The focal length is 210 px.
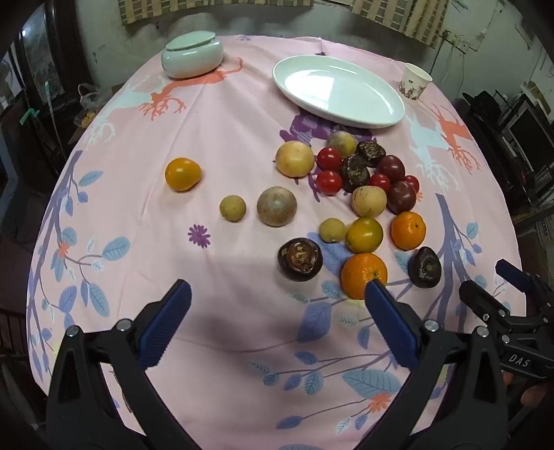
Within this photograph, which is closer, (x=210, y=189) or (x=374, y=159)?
(x=210, y=189)

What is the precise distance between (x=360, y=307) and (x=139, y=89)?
1.768 ft

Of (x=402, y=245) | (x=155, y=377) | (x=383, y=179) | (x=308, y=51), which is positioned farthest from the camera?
(x=308, y=51)

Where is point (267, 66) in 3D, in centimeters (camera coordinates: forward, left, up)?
(36.3, 1.9, 32.3)

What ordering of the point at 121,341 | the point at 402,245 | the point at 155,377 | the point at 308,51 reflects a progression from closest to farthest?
the point at 121,341, the point at 155,377, the point at 402,245, the point at 308,51

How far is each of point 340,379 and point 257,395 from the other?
0.081m

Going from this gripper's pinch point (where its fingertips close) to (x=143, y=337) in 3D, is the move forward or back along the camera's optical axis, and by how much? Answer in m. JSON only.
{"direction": "back", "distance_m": 0.072}

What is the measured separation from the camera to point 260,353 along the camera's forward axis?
16.8 centimetres

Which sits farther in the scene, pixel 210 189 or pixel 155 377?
pixel 210 189

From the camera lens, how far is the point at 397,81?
404mm

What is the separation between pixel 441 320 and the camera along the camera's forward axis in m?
0.185

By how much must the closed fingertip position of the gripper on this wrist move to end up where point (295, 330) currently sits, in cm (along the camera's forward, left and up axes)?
(5.0, -1.8, -6.8)

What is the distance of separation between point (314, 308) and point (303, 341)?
0.034 meters

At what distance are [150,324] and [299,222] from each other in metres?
0.184

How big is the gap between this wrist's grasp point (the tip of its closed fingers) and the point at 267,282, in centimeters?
7.3

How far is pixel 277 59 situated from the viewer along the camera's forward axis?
37.9 cm

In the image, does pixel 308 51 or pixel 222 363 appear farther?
pixel 308 51

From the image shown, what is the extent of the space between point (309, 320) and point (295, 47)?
60.6 centimetres

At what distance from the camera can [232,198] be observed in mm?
212

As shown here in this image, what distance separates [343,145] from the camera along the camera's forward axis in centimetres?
25.4

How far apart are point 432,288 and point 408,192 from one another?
0.125 metres

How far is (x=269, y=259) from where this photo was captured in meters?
0.210

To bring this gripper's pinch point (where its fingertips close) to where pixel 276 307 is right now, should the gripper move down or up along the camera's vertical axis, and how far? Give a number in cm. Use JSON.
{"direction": "down", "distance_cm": 4.7}

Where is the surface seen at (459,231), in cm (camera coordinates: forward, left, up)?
(24.2, -28.7, -1.7)

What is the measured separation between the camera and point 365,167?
23.8 centimetres

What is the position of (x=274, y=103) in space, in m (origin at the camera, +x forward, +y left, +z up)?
(0.313, 0.004, 0.193)

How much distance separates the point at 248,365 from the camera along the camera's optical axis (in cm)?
16.1
